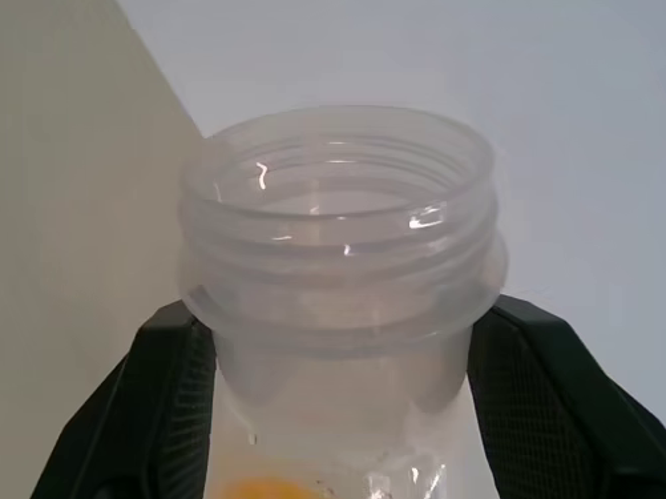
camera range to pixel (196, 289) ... 7.7 cm
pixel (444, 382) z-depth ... 8.9 cm
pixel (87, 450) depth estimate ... 5.9 cm
